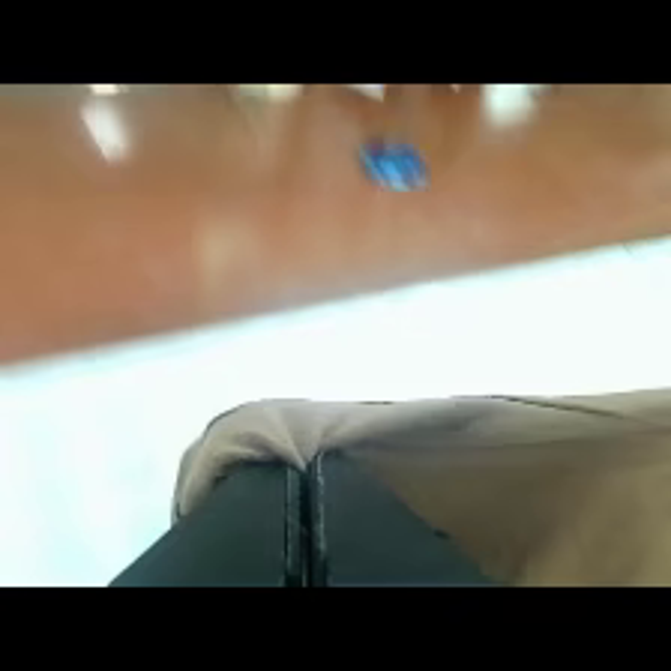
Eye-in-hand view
Is the distance from the camera to point (606,342) greater than the distance to point (91,381)? (Y/N)
=> Y.
Is the distance from the camera to point (121,381) greater than the distance to point (519,283)? (Y/N)
=> N.
Is the distance from the camera to point (549,298) greater than the distance to point (390,384)? (Y/N)
=> Y.
How far is point (91,381) located from point (606,342)? Give it in inches. No need to be exact.
=> About 25in.
Estimate the distance between the camera and point (636,366). Give it in inches. No need to be exact.
=> About 35in.
If I drew a straight line from point (121,381) to point (636,366), how long would it be? Give it in inches. No need to be exact.
=> About 24in.
